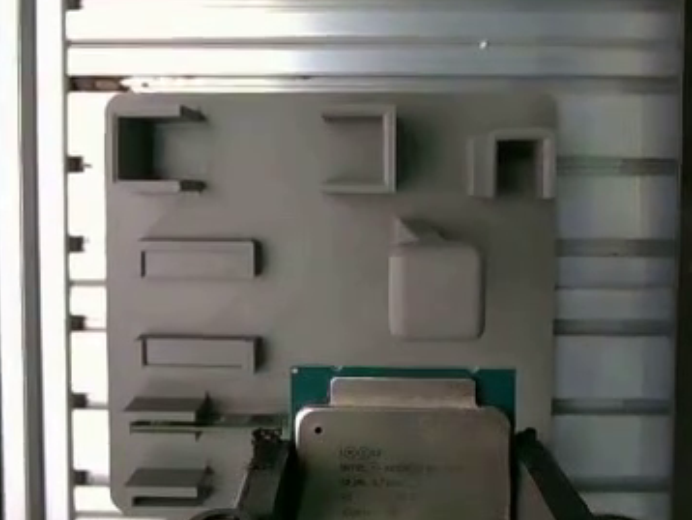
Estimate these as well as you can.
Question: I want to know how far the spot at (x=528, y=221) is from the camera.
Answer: 36.8 centimetres

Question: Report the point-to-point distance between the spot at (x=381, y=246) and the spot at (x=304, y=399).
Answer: 21.7 centimetres

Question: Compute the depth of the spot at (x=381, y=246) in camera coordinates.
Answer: 37.1 centimetres

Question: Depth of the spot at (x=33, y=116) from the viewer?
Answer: 38.0 centimetres

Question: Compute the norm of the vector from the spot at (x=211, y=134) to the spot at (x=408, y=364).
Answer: 14.7 centimetres

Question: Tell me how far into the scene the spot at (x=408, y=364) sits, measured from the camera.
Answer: 37.9 centimetres

